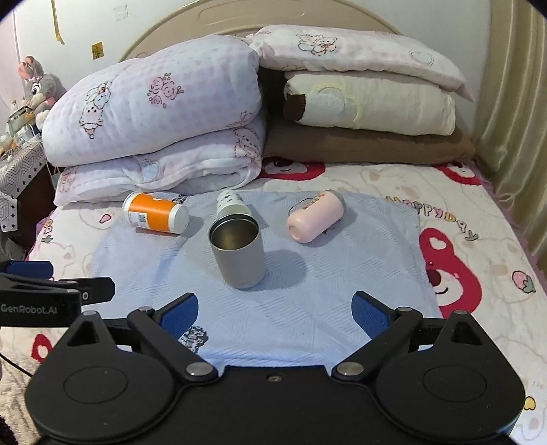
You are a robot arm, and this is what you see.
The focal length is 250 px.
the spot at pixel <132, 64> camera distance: 49.1 cm
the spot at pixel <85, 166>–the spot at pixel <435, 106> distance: 96.9 cm
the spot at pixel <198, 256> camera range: 46.9 cm
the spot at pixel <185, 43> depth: 48.0 cm
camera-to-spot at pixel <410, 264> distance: 42.6 cm
